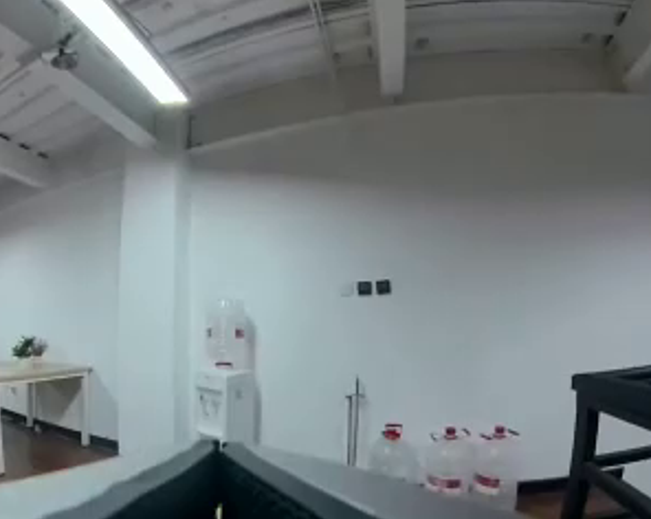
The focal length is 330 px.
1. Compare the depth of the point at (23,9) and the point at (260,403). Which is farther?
The point at (260,403).
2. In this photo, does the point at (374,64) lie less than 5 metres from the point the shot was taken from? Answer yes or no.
Yes.
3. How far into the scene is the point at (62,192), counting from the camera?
2.43 metres.
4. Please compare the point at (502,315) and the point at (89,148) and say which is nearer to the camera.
The point at (502,315).
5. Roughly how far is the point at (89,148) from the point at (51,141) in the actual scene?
0.36 metres.
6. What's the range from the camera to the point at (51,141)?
2.24 metres.
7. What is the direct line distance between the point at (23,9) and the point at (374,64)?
2.14 metres.
